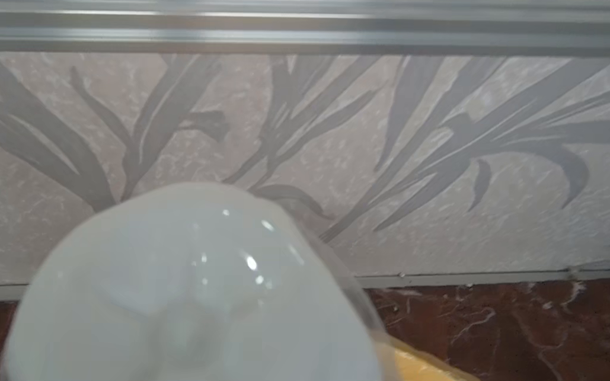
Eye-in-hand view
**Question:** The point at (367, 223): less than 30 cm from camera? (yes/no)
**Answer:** No

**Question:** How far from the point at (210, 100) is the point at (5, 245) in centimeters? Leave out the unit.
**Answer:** 32.7

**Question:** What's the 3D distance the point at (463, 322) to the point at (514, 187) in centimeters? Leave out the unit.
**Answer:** 18.8

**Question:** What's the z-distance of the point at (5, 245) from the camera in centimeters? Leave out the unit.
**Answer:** 42.7

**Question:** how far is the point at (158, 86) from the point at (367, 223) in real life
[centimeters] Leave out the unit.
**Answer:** 33.1

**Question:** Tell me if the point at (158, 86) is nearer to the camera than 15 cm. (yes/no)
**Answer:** No

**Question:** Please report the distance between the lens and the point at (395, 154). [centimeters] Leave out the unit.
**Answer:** 46.8

